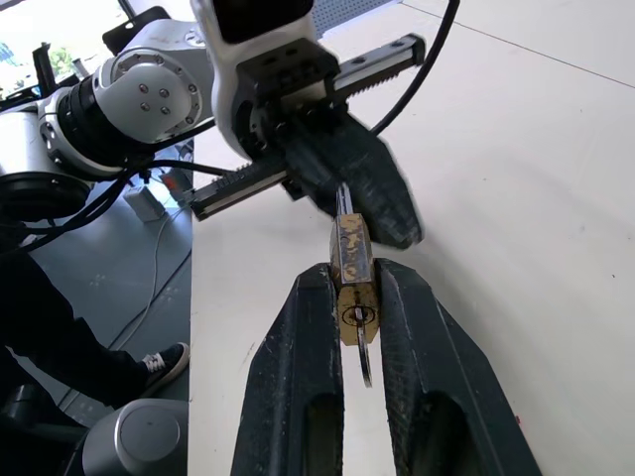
From the camera, how far is the brass padlock located at x=350, y=260? (Unit: centimetres) Use a full sentence.

The picture puts the brass padlock located at x=350, y=260 at a depth of 9.4 centimetres.

Next: the point at x=345, y=122 or the point at x=445, y=270, which is closer to the camera? Use a full sentence.

Of the point at x=345, y=122 and the point at x=445, y=270, the camera is closer to the point at x=345, y=122.

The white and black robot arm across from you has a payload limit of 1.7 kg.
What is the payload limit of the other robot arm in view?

1.7 kg

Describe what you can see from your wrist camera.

Your dark gripper fingers are holding a brass padlock with a key in it, above a white tabletop. Another robot arm, white and black, reaches in with its own gripper close to the padlock's shackle. On the left, a person's leg and shoe and some cables can be seen near the grey floor.

Seen from the camera, which is farther off, the point at x=492, y=177 or the point at x=297, y=342? Use a full sentence.

Between the point at x=492, y=177 and the point at x=297, y=342, the object deeper in the scene is the point at x=492, y=177.

between the point at x=417, y=356 and the point at x=550, y=170 which is further from camera
Use a full sentence.

Of the point at x=417, y=356 and the point at x=550, y=170, the camera is farther from the point at x=550, y=170.

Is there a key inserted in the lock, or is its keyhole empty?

A key is inserted

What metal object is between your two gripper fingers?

Padlock

